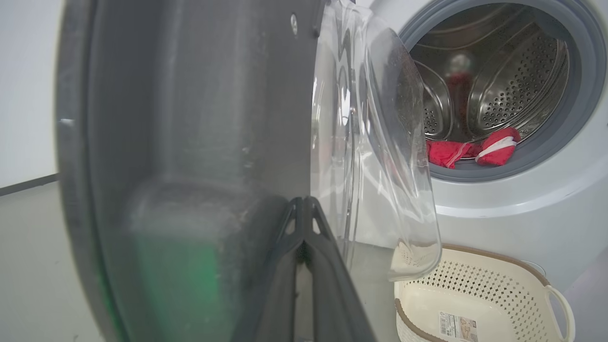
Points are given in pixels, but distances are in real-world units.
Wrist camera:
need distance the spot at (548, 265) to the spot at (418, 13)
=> Approx. 22.3 inches
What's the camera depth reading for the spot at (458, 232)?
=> Approx. 19.8 inches
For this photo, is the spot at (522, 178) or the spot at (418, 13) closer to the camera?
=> The spot at (418, 13)
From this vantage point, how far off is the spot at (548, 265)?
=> Approx. 17.7 inches
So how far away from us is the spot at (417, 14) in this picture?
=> Approx. 13.9 inches
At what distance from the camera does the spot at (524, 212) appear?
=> Approx. 16.8 inches
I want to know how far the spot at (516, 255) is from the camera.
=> Approx. 18.6 inches
